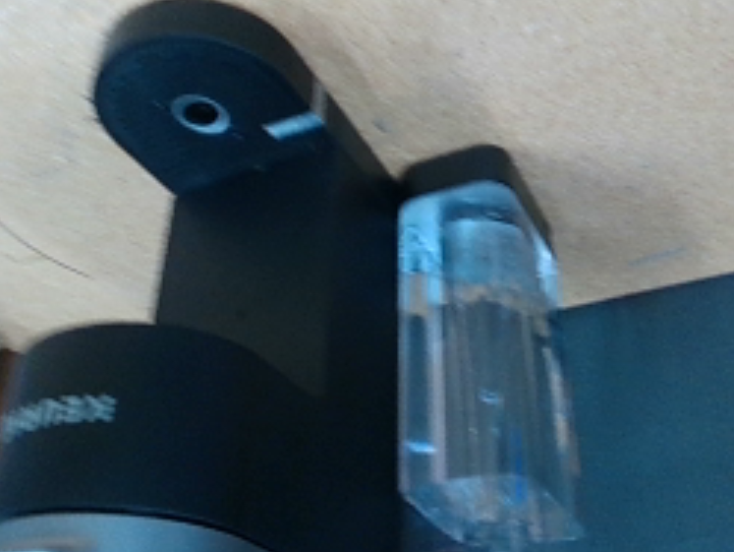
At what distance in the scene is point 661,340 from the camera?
0.68 m

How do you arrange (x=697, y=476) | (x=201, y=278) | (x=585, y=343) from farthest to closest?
1. (x=585, y=343)
2. (x=697, y=476)
3. (x=201, y=278)

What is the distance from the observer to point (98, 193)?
628 millimetres

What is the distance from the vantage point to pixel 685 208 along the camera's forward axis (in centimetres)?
61.3

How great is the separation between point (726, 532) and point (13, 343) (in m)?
0.60

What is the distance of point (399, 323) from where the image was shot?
1.773ft

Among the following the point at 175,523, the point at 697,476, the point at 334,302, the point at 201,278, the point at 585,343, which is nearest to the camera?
the point at 175,523

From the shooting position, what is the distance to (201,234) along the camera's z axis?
54.2cm

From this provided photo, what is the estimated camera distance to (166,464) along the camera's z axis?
34.9 centimetres

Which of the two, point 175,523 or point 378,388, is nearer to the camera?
point 175,523

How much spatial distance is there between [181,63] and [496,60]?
0.17 metres

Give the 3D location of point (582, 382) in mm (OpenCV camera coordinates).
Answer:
(168, 83, 697)

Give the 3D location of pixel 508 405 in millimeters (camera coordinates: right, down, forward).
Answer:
(76, 70, 483)

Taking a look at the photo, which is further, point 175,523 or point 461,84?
point 461,84

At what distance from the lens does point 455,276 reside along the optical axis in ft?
1.78

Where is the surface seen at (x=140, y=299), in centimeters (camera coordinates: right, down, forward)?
(-18.2, 1.9, 74.2)

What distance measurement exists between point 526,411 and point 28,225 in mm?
390

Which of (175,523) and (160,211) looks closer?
(175,523)

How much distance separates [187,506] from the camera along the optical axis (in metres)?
0.34

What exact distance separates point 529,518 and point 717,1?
292 mm

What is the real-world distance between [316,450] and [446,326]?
0.14 meters

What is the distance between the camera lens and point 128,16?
0.49 m

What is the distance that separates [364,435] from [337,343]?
0.161ft
